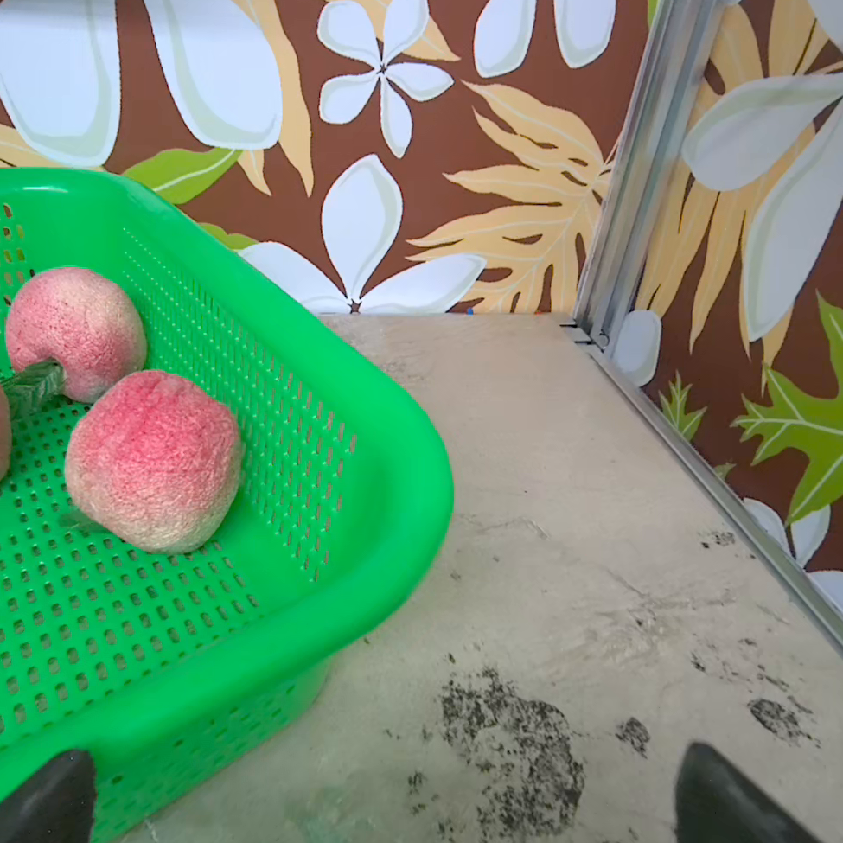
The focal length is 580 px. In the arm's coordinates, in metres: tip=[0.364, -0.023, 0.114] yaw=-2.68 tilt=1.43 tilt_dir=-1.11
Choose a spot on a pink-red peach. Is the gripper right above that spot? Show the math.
Pink-red peach: pixel (71, 322)
Going straight down, the gripper lands: below the image
Error right in the image: about -0.160 m
Error up in the image: about 0.233 m
Image right, in the arm's axes = (cos(yaw), sin(yaw)) = (cos(-2.68), sin(-2.68)) = (-0.895, -0.445)
Image up, in the arm's axes = (-sin(yaw), cos(yaw)) = (0.445, -0.895)
Move = error right * image right + error up * image up = -0.160 * (-0.895, -0.445) + 0.233 * (0.445, -0.895) = (0.247, -0.137) m
Goal = tip + move = (0.364, -0.023) + (0.247, -0.137) = (0.611, -0.160) m
Distance to move = sqrt(0.247^2 + (-0.137)^2) = 0.282 m
Lined up (within 0.02 m)? 0.282 >= 0.02, so no
